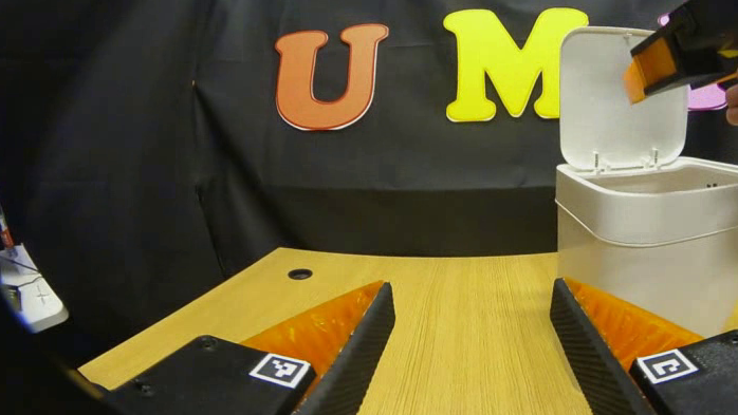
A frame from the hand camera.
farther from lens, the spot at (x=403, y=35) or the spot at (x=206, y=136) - the spot at (x=206, y=136)
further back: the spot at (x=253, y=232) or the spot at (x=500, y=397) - the spot at (x=253, y=232)
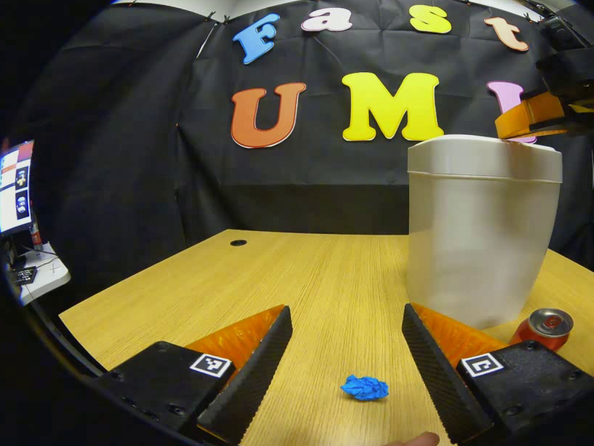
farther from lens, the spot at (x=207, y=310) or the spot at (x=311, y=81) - the spot at (x=311, y=81)
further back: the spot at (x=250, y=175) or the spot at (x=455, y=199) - the spot at (x=250, y=175)
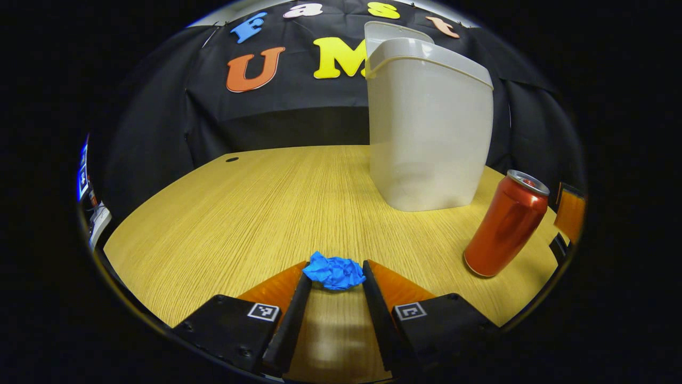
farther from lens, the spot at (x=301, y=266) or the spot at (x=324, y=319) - the spot at (x=301, y=266)
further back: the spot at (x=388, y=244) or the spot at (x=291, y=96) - the spot at (x=291, y=96)
